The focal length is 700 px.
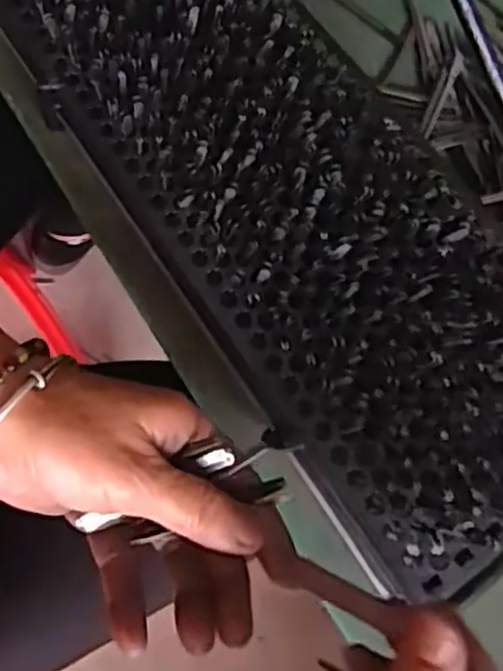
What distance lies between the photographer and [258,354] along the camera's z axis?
342mm

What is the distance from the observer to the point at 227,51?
13.33 inches

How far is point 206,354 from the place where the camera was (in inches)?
15.69

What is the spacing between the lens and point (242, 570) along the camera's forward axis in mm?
321

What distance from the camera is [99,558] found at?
31.1 cm

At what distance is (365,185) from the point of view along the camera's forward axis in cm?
33.9

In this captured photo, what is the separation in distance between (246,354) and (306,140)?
0.106m

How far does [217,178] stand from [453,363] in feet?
0.436

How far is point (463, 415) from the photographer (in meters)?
0.337

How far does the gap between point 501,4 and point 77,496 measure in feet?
1.328

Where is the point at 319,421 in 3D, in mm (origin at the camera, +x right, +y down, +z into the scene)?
(27, 34, 342)

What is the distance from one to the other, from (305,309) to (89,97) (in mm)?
156

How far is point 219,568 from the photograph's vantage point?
0.320m

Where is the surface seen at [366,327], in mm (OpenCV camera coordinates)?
(50, -8, 340)

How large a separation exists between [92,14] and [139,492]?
9.09 inches

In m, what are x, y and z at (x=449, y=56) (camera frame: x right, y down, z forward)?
(0.125, -0.180, 0.443)

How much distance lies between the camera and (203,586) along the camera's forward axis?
0.318 metres
